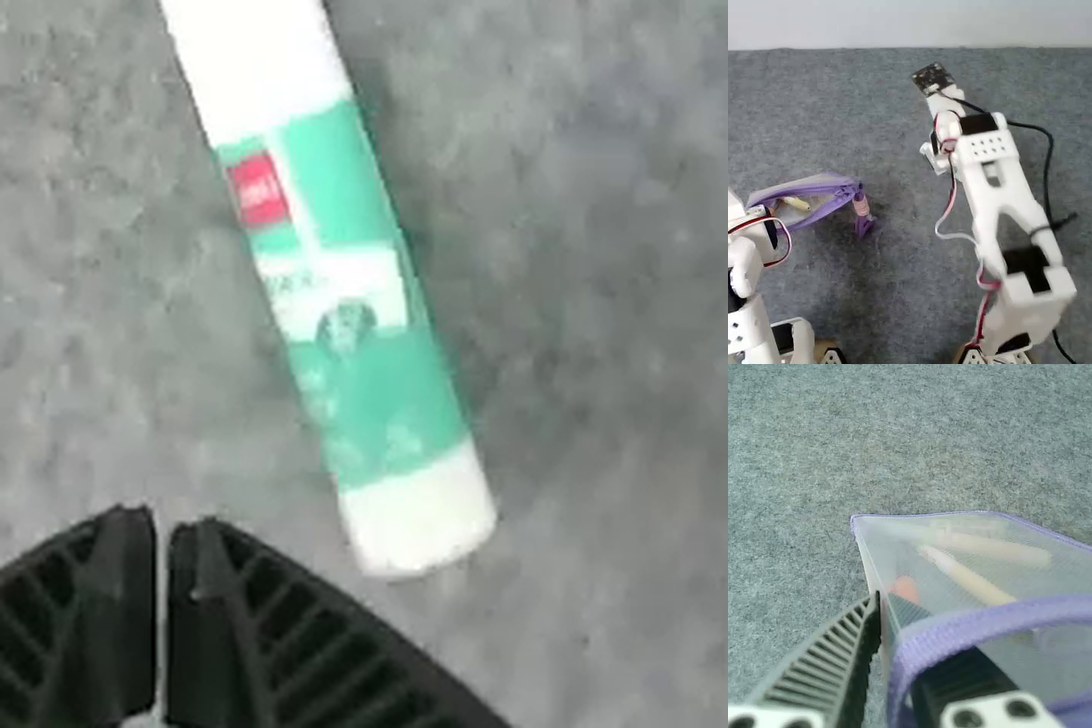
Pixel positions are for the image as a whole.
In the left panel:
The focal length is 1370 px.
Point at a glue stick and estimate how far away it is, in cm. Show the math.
Pixel: (324, 257)
Opposite edges: (264, 287), (402, 238)
Span in pixels = √((402 - 264)² + (287 - 238)²) = 146 px
Actual span ≈ 1.9 cm
Distance = focal length · actual span / span in pixels = 1370 · 1.9 / 146 = 17.8 cm
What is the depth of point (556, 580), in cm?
19.6
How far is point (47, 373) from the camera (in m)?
0.19
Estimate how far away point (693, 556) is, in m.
0.20
